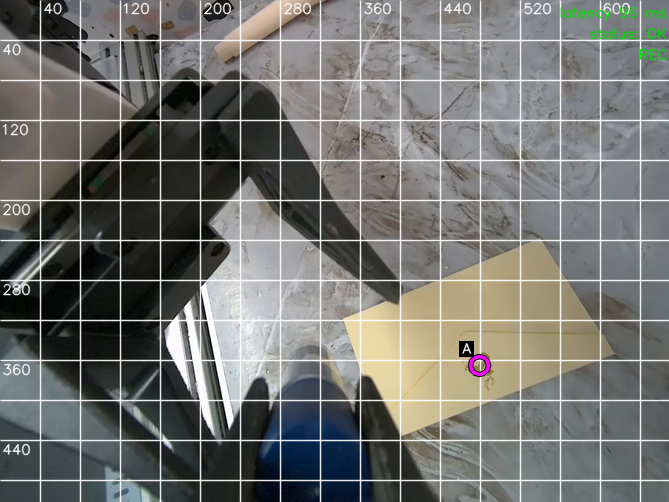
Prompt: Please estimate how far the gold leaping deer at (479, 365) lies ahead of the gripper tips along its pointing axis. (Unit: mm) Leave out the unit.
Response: 150

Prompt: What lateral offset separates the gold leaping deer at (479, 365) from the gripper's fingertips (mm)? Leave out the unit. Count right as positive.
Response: +161

